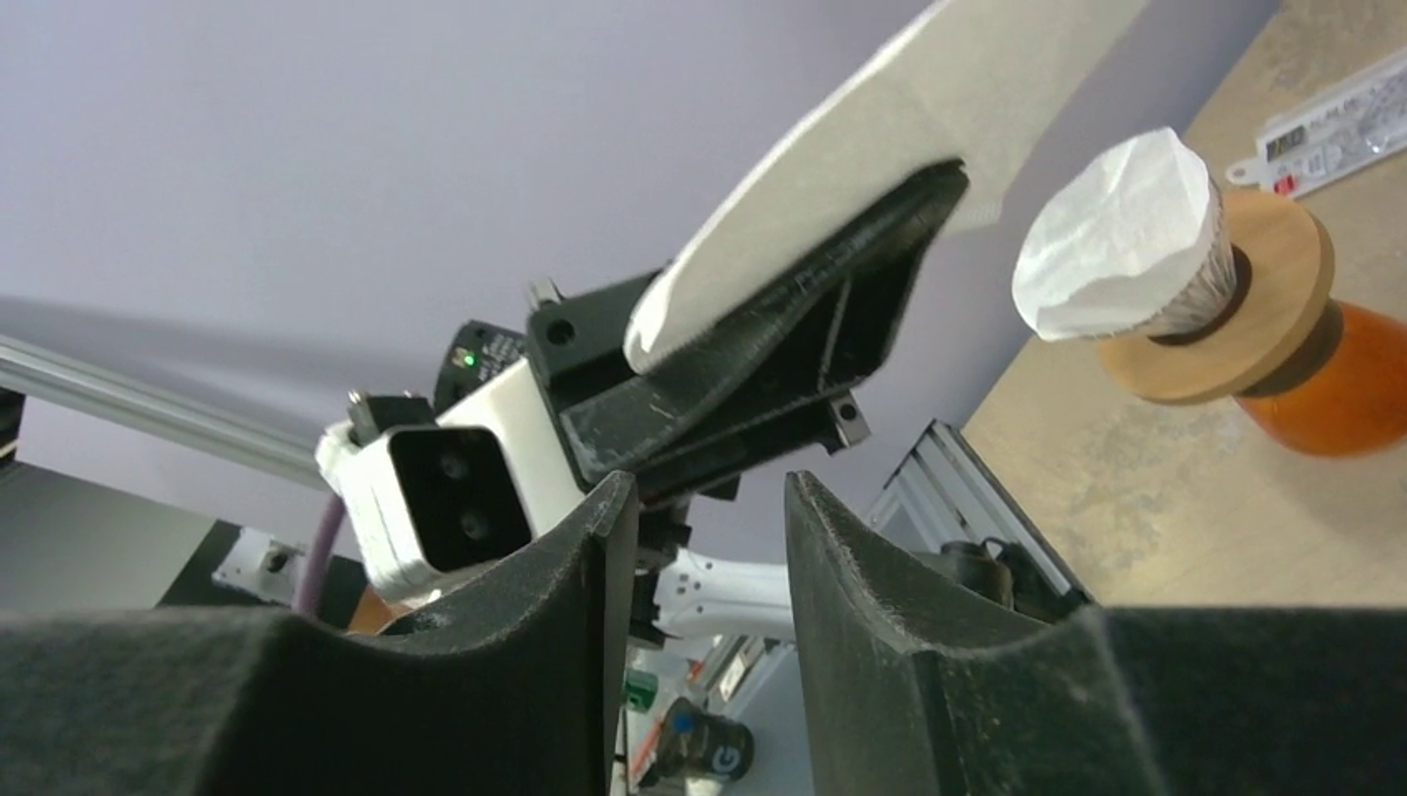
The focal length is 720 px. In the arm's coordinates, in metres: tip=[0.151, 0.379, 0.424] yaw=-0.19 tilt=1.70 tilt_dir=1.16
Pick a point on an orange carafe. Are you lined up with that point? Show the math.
Orange carafe: pixel (1336, 415)
Going straight down, the gripper lands: right of the image
Offset right in the image: about 0.052 m, ignoring height (the point only appears left of the landing spot because of the viewpoint)
Offset up in the image: about 0.205 m
Image right, in the arm's axes = (cos(yaw), sin(yaw)) = (cos(-0.19), sin(-0.19)) = (0.982, -0.189)
Image up, in the arm's axes = (-sin(yaw), cos(yaw)) = (0.189, 0.982)
Move = offset right * image right + offset up * image up = 0.052 * (0.982, -0.189) + 0.205 * (0.189, 0.982) = (0.090, 0.191) m
New position = tip + move = (0.151, 0.379) + (0.090, 0.191) = (0.241, 0.570) m
Length of the move = sqrt(0.090^2 + 0.191^2) = 0.211 m
Lined up (within 0.02 m)? 0.211 >= 0.02, so no
